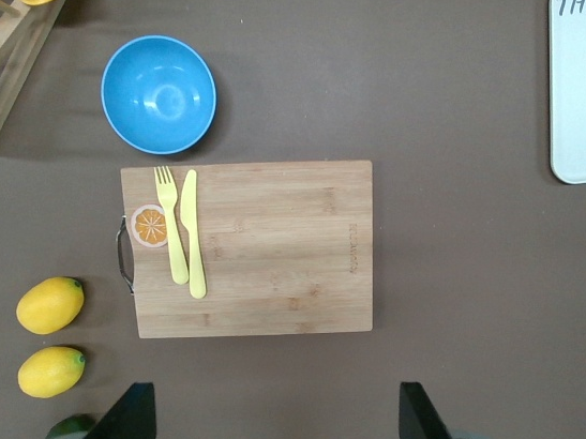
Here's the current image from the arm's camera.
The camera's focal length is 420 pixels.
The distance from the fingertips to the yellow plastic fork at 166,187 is 0.43 meters.
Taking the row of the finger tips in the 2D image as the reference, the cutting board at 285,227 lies above it.
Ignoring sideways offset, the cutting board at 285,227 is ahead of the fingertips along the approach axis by 0.39 meters.
